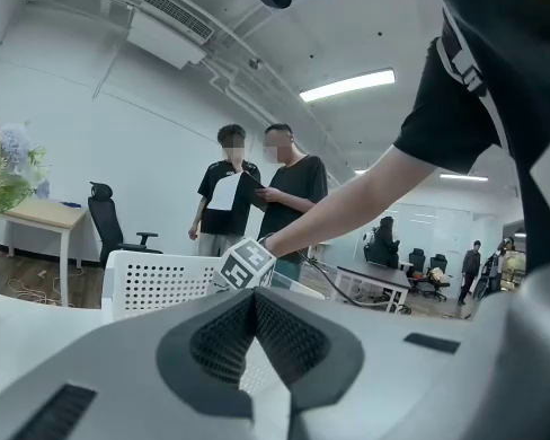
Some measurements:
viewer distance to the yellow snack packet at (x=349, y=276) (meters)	Can't see any yellow snack packet
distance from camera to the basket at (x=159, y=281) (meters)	0.32
